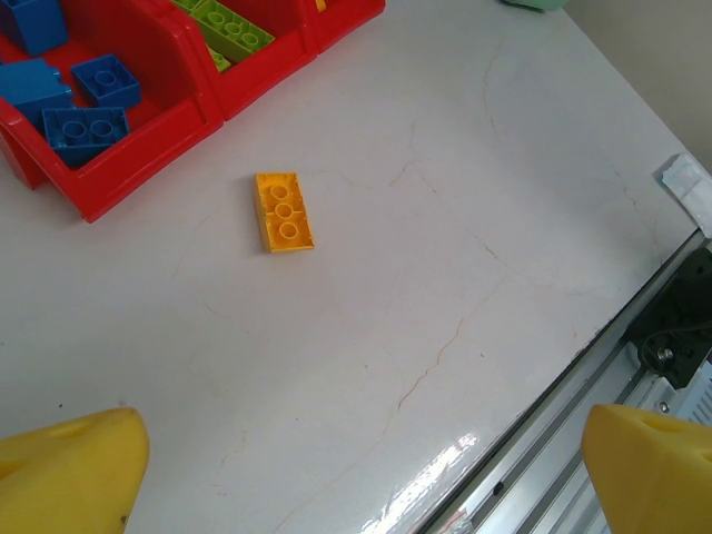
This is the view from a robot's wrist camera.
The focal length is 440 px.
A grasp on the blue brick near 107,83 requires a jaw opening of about 3.4 cm.
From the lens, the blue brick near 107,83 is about 30.9 cm away.
